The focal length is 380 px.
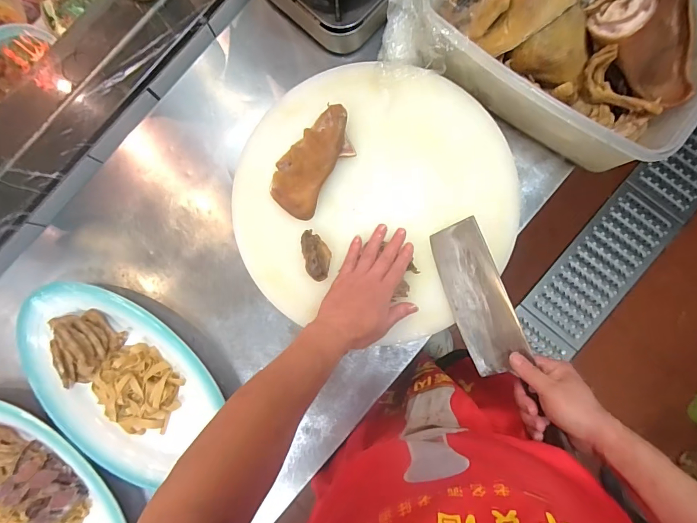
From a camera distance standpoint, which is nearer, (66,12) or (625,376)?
(66,12)

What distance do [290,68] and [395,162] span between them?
0.259 metres

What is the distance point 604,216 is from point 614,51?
1058 millimetres

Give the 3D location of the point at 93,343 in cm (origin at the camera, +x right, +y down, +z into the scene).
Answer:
(-38.4, 12.4, 57.9)

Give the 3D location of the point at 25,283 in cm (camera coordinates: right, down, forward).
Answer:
(-54.1, 3.7, 64.4)

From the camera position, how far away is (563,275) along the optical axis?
135.8cm

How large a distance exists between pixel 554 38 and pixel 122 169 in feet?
2.302

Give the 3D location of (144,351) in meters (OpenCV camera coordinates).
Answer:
(-0.317, 0.140, 0.599)

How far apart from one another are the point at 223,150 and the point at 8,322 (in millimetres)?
462

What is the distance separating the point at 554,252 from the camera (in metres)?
1.367

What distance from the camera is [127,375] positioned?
579 millimetres

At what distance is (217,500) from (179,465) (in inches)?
1.85

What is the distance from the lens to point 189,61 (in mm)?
683

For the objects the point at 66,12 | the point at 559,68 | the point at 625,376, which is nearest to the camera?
the point at 559,68

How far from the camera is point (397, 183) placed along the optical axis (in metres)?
0.559

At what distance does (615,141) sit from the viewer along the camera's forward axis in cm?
47.9

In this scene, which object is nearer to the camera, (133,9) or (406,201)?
(406,201)

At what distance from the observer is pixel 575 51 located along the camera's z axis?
532 millimetres

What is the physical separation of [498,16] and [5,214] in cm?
84.8

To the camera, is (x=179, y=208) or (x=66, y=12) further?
(x=66, y=12)

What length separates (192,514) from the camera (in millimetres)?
306

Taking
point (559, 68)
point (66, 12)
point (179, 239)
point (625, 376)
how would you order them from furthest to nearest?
point (625, 376) > point (66, 12) > point (179, 239) > point (559, 68)

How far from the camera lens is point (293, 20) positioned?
26.08 inches
